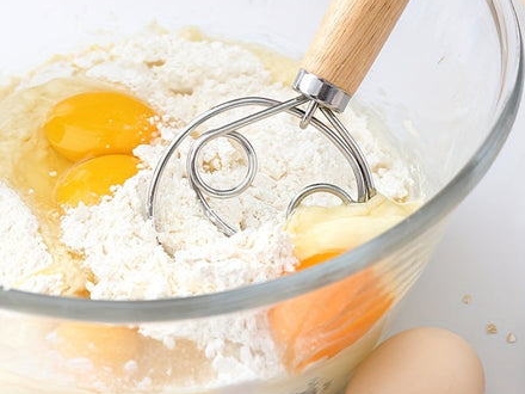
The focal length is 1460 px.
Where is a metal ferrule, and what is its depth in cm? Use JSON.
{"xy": [321, 91], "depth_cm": 63.2}
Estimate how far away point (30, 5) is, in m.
0.795
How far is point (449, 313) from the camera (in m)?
0.699
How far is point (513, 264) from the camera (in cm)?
72.4
